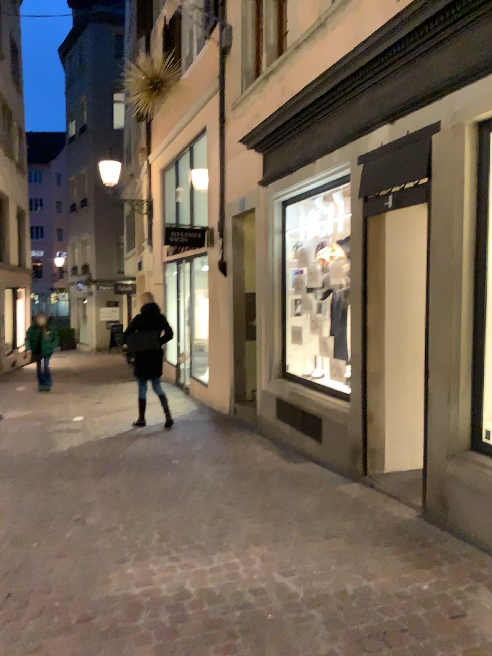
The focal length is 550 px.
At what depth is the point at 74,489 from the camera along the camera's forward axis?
171 inches

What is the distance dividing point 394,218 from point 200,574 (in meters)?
3.00

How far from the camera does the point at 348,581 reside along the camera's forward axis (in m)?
2.73

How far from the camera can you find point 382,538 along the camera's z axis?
10.6 feet

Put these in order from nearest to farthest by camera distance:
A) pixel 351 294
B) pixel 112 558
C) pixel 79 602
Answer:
pixel 79 602
pixel 112 558
pixel 351 294

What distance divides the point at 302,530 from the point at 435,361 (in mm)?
1347

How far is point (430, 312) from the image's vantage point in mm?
3432

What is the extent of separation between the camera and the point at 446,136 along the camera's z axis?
10.9 feet

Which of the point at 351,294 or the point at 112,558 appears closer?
the point at 112,558

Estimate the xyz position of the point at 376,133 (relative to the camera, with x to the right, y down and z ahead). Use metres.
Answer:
(0.96, -1.37, 3.97)

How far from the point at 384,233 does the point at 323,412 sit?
1.70m

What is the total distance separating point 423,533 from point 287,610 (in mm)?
1196

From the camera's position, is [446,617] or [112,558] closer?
[446,617]

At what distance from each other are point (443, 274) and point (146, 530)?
248 centimetres

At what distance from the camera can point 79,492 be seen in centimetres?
429

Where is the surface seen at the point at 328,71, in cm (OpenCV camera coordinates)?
(64, -192, 420)

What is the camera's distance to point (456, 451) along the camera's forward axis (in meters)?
3.35

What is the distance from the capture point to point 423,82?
11.4ft

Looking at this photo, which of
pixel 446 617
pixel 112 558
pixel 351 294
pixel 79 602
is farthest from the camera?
pixel 351 294

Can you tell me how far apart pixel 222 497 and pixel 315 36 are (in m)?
3.92

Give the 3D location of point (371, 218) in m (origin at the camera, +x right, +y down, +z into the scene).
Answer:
(0.97, -0.79, 4.18)

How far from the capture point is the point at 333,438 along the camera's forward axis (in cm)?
480
